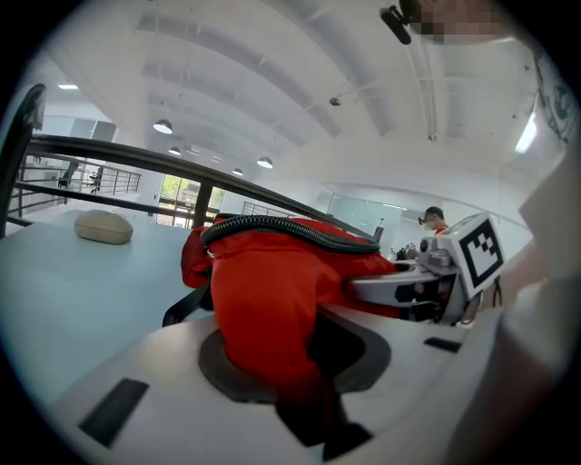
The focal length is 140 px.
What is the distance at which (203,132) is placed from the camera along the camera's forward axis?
407.7 centimetres

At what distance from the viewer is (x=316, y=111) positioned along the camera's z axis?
278.7 cm

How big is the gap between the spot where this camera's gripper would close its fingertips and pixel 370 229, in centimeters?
532.3

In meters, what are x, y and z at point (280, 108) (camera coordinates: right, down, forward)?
(-0.304, -3.375, 2.958)

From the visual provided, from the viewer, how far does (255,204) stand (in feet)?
21.58

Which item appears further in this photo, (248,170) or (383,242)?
(248,170)

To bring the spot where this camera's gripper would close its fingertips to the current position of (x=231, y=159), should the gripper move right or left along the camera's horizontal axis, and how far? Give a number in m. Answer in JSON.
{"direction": "left", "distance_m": 2.817}

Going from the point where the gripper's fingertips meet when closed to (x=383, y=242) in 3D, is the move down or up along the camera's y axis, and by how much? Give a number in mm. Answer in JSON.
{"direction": "down", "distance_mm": 291}

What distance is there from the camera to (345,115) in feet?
8.71

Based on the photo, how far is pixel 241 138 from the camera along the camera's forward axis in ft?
14.60

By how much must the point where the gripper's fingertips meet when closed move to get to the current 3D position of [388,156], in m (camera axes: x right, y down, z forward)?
(2.201, -1.798, 2.417)

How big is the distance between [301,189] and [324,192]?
132.9 cm

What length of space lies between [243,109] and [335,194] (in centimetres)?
460.3

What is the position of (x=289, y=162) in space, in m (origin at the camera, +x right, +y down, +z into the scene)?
(-0.116, -2.719, 4.938)

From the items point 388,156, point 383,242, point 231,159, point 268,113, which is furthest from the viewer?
point 231,159

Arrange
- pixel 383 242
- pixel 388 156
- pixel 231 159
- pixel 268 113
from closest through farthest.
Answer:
pixel 388 156 < pixel 268 113 < pixel 383 242 < pixel 231 159

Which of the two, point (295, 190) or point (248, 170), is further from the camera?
point (248, 170)

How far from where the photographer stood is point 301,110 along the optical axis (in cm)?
288.3

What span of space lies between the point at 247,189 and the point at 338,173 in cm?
344.4

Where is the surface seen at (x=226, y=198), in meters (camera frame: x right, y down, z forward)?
(-3.634, -1.875, 7.021)

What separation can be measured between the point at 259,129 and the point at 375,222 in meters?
5.21

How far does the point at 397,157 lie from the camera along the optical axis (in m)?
2.38

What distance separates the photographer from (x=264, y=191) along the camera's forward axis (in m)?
0.76

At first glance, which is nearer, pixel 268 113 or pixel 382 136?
pixel 382 136

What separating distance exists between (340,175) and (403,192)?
5.330ft

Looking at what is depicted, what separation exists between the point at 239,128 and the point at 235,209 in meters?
4.36

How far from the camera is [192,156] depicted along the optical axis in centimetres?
465.3
